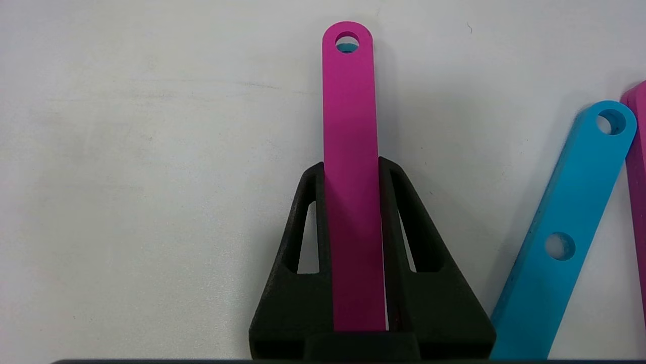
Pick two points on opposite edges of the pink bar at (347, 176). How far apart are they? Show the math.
Physical size: about 1.9 cm
Edges: (324, 177), (378, 175)
Apparent size = sqrt((378 - 324)^2 + (177 - 175)^2) = 54 px
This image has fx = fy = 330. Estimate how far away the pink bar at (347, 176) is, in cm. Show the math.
Depth = focal length * physical size / apparent size = 330 * 1.9 / 54 = 11.6 cm
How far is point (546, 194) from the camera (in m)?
0.122
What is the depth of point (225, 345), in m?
0.123
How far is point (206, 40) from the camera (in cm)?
14.7
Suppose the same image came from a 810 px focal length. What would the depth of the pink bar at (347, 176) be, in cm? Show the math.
Depth = focal length * physical size / apparent size = 810 * 1.9 / 54 = 28.5 cm
